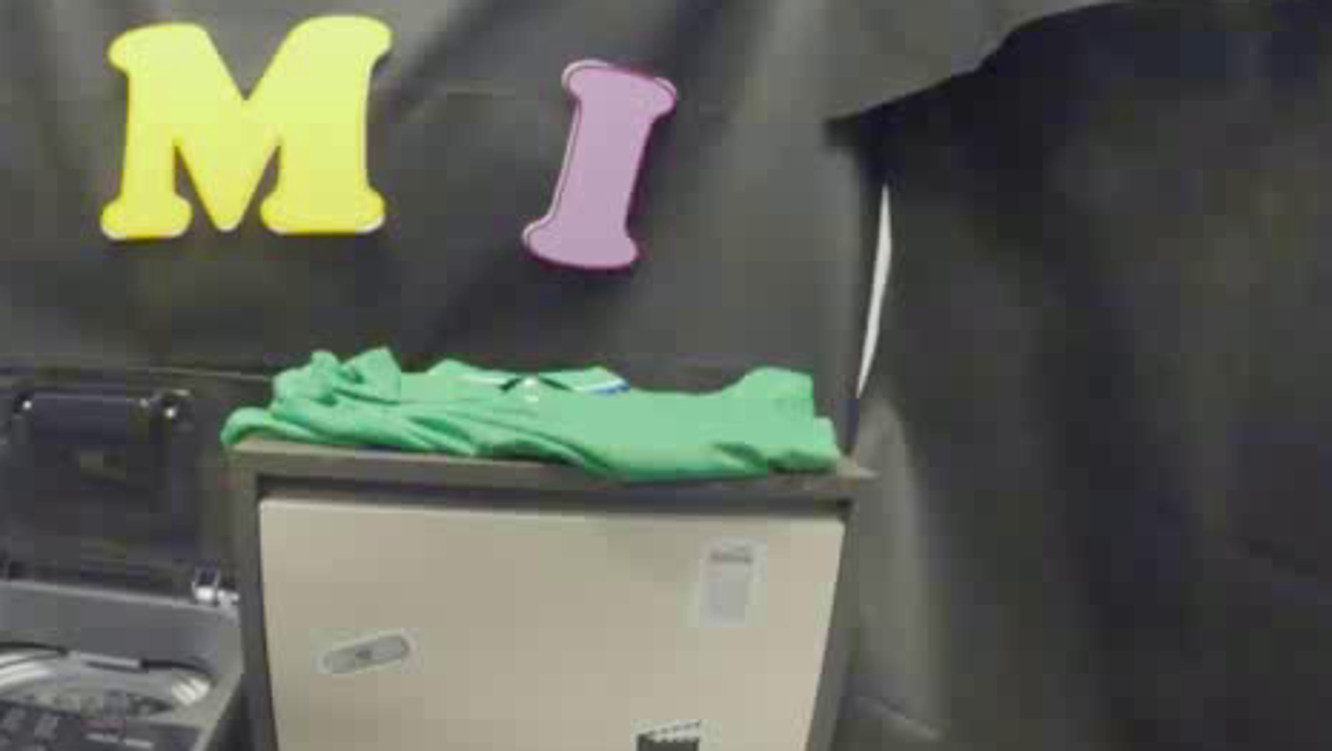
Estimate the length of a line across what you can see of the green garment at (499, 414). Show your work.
True span ≈ 35.1 cm
Opposite edges: (271, 405), (832, 429)
Span in the image = √((832 - 271)² + (429 - 405)²) = 562 px
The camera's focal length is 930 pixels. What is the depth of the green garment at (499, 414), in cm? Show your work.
Depth = focal length · true span / span in the image = 930 · 35.1 / 562 = 58.1 cm
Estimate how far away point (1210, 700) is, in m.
0.602
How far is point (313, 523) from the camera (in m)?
0.521
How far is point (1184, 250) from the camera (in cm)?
62.9
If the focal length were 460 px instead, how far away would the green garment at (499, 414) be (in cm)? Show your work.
Depth = focal length · true span / span in the image = 460 · 35.1 / 562 = 28.7 cm
